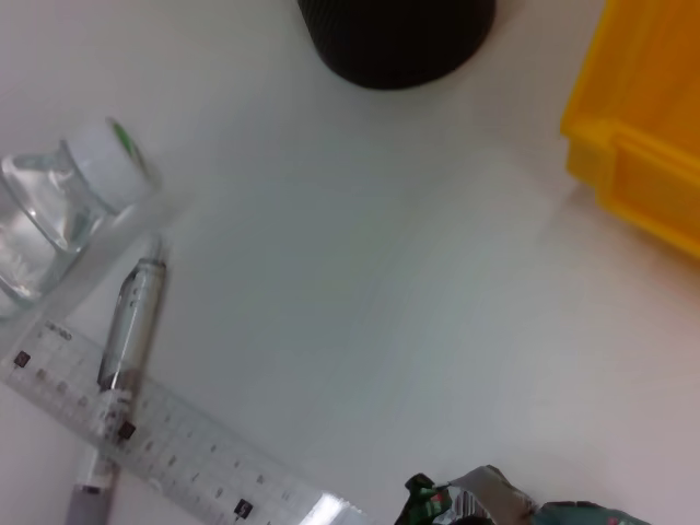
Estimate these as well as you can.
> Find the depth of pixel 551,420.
In camera coordinates, pixel 551,420 has a depth of 21.2 centimetres.
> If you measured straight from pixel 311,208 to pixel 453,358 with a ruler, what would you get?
The estimated distance from pixel 453,358 to pixel 311,208 is 8.0 centimetres.
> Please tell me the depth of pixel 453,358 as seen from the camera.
The distance from the camera to pixel 453,358 is 22.5 centimetres.
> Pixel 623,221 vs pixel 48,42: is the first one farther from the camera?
no
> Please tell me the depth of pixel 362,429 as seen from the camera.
The range from the camera to pixel 362,429 is 22.2 centimetres.
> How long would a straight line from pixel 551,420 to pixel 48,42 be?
Taking depth into account, pixel 551,420 and pixel 48,42 are 27.9 centimetres apart.
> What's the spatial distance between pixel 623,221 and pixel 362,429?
The distance separating pixel 623,221 and pixel 362,429 is roughly 11.5 centimetres.
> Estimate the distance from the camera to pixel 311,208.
The photo places pixel 311,208 at a depth of 25.6 centimetres.
